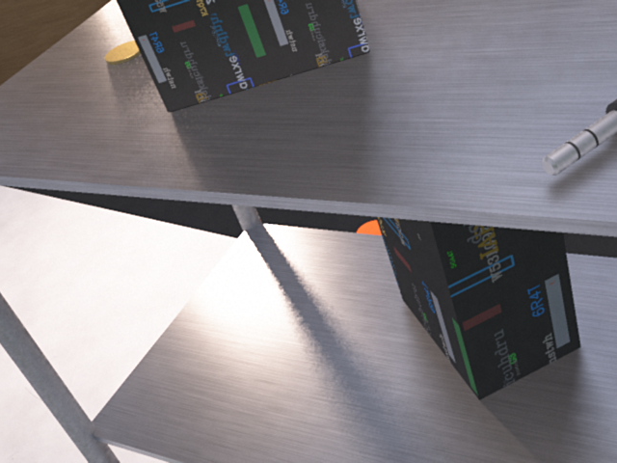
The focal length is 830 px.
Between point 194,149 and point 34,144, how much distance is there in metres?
0.094

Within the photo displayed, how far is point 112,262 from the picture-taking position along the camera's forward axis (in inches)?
41.70

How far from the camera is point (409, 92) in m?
0.313

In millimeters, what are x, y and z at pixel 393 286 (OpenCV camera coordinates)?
(55, 36, 541)

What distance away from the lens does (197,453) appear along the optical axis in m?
0.481

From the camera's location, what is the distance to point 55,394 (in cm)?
49.4

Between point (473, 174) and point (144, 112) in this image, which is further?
point (144, 112)

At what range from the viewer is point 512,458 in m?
0.414

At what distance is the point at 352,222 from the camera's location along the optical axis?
2353 millimetres

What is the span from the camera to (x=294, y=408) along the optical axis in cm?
48.5

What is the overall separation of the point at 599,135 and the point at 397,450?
9.67 inches

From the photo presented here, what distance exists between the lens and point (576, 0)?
1.085 ft

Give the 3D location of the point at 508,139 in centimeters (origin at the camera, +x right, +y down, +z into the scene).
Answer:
(6.5, -3.0, 26.9)

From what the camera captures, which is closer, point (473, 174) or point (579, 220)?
point (579, 220)

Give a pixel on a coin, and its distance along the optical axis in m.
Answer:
(122, 53), 0.431 m

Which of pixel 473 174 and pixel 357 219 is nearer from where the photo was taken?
pixel 473 174

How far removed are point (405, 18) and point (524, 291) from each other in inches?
5.91

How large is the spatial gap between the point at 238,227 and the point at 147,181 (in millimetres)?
2194
